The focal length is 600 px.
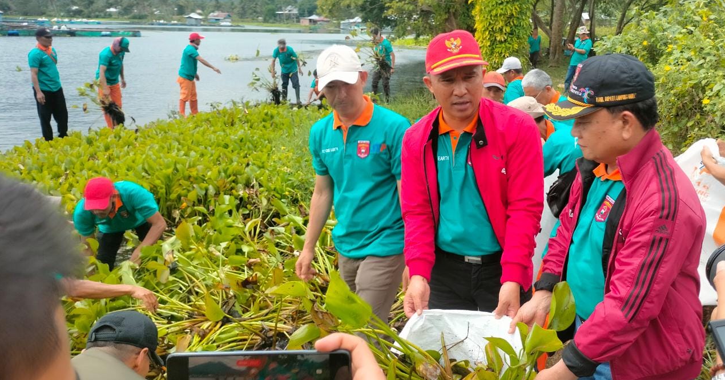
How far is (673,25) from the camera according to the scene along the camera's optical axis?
258 inches

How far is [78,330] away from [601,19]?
169ft

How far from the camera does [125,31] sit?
6932 cm

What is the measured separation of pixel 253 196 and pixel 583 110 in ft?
14.2

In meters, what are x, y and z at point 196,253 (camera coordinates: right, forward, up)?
(-1.24, 4.45, -0.47)

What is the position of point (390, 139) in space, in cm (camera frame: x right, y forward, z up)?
(15, 309, 26)

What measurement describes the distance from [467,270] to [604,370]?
75cm

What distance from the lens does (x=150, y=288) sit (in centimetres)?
424

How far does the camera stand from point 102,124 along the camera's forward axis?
642 inches

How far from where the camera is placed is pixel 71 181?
6.03 meters

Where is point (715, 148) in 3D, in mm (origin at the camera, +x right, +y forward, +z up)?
(1850, 3123, 216)

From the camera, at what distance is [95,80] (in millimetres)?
10829

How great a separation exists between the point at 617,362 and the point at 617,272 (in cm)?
34

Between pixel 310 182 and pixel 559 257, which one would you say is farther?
pixel 310 182

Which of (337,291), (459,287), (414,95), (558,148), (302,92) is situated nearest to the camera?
(337,291)

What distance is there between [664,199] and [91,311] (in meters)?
3.18

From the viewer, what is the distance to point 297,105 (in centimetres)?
1250

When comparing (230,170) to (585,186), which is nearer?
(585,186)

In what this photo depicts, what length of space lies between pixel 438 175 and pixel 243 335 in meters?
1.69

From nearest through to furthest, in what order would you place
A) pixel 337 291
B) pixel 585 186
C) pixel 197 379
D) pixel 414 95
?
pixel 197 379
pixel 337 291
pixel 585 186
pixel 414 95

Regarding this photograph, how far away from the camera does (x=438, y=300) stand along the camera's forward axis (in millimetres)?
2869

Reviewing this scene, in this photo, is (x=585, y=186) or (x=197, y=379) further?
(x=585, y=186)

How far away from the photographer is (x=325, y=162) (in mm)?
3281
